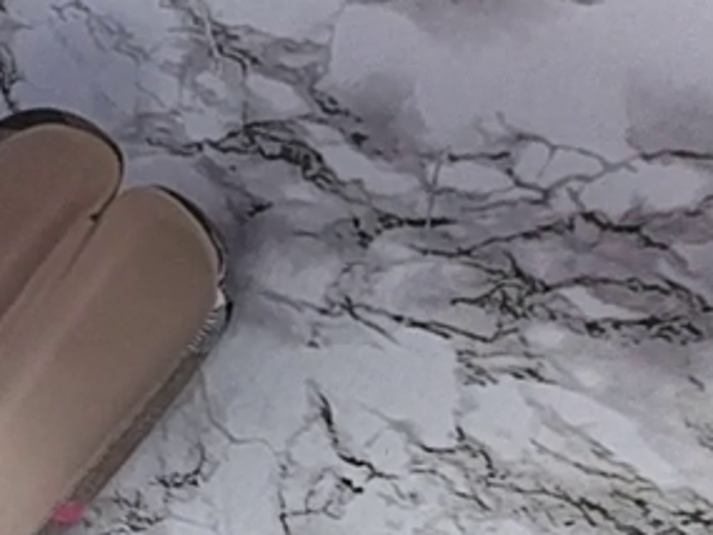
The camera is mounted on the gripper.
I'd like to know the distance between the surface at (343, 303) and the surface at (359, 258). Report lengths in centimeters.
My estimate is 1.3 cm.

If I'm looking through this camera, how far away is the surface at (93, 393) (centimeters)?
25.1 cm, roughly.

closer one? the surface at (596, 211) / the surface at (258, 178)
Should be the surface at (596, 211).

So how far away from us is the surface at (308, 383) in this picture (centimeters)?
24.2 cm or so.

